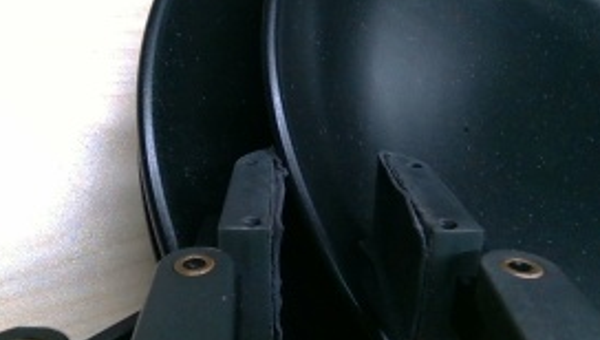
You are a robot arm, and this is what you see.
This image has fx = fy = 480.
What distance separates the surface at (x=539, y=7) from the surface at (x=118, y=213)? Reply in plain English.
A string stretched from the surface at (x=539, y=7) to the surface at (x=118, y=213) would measure 182 mm.
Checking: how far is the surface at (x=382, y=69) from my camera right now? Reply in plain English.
The depth of the surface at (x=382, y=69) is 157 mm.
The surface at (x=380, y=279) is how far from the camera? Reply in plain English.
The surface at (x=380, y=279) sits 94 mm from the camera.
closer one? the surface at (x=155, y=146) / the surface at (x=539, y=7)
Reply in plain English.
Of the surface at (x=155, y=146) and the surface at (x=539, y=7), the lower depth value goes to the surface at (x=155, y=146).
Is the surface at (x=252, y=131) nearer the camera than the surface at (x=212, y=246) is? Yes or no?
no
